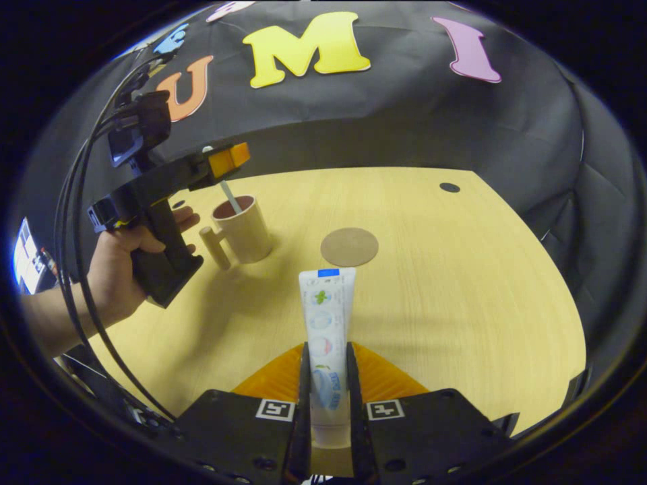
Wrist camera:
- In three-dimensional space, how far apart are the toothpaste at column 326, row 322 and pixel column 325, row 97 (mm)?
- Around 620 mm.
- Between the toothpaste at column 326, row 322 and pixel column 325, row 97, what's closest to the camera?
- The toothpaste at column 326, row 322 is closer.
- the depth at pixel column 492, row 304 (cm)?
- 21.8 cm, roughly.
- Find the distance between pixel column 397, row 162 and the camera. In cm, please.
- The camera is 59.3 cm from pixel column 397, row 162.
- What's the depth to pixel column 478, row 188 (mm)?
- 460 mm, roughly.
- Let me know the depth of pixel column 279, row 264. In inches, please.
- Roughly 13.4 in from the viewpoint.
